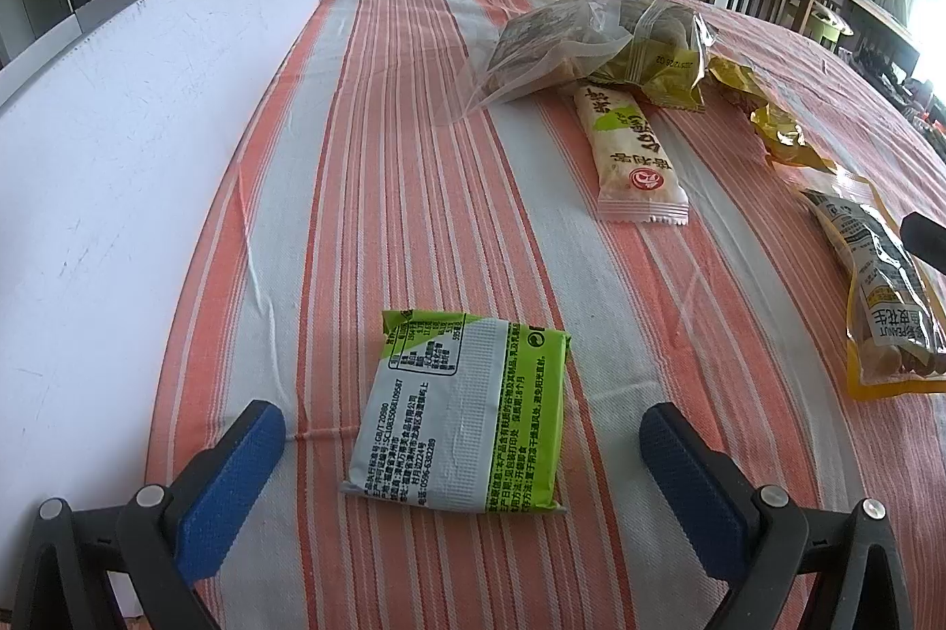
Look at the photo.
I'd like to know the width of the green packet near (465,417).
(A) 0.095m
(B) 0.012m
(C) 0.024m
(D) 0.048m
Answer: D
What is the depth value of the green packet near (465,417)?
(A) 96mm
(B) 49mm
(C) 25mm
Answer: A
